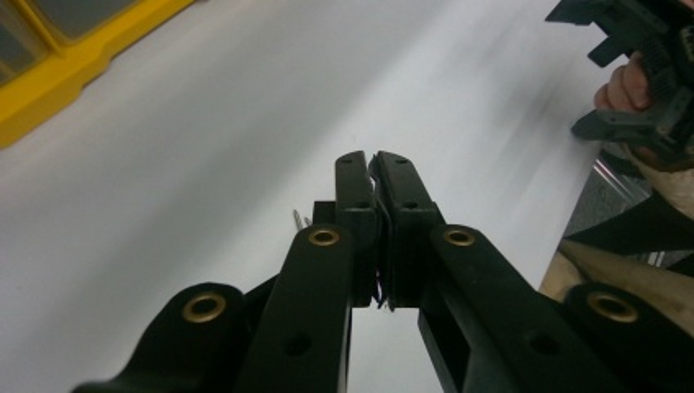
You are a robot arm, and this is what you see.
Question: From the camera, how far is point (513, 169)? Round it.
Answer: 33 cm

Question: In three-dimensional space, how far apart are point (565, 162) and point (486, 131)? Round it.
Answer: 9 cm

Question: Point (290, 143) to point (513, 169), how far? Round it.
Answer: 21 cm

